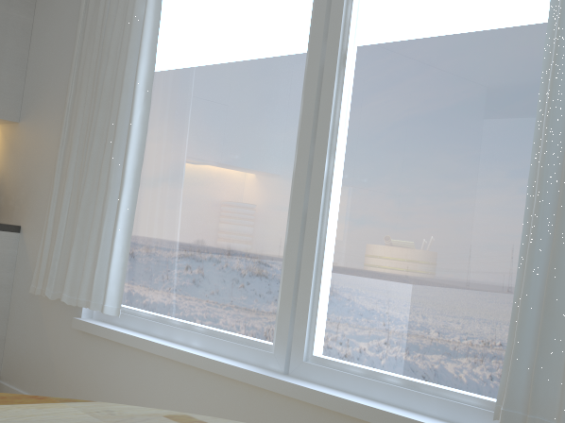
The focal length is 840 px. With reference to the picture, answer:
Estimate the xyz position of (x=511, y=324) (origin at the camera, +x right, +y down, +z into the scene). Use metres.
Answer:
(0.64, 0.32, 2.43)

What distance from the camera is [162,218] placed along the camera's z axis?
385 cm

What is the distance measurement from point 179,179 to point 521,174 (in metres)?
1.67

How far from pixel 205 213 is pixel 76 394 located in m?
1.17

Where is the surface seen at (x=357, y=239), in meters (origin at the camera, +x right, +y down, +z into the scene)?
(0.27, 0.10, 3.03)

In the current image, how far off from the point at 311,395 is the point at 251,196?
0.90m

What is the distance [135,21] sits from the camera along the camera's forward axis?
3906mm

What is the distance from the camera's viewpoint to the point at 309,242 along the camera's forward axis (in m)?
3.14

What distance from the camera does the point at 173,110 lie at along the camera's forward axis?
3891 millimetres

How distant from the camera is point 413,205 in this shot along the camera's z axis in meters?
2.88

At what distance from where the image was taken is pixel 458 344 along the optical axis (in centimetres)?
270

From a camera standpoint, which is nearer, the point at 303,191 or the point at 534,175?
the point at 534,175

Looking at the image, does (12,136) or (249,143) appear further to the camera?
(12,136)

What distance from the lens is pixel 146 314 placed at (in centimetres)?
383

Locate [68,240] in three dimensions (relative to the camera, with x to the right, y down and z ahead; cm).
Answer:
(-106, 14, 409)

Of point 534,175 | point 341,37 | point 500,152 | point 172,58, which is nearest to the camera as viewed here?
point 534,175

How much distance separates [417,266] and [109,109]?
6.00 feet

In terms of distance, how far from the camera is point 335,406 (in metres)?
2.83

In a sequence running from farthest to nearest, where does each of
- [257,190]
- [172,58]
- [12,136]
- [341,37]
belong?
1. [12,136]
2. [172,58]
3. [257,190]
4. [341,37]

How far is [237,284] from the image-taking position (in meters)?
3.44

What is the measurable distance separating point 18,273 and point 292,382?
87.1 inches

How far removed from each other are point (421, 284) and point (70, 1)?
275cm

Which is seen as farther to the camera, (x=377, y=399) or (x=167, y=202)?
(x=167, y=202)
